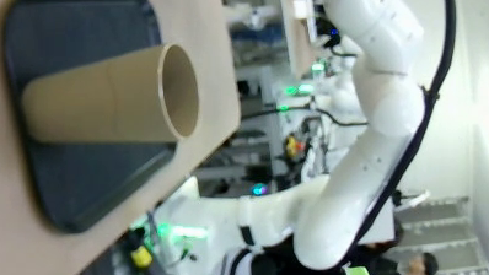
- Distance of the tray seen at x=79, y=30 from the lens? (in mm)
= 517
- Before I do anything, I need to know how wide the tan cup seen at x=109, y=103 is. (in mm)
= 74
- How much length does the tan cup seen at x=109, y=103 have? (in mm)
= 170
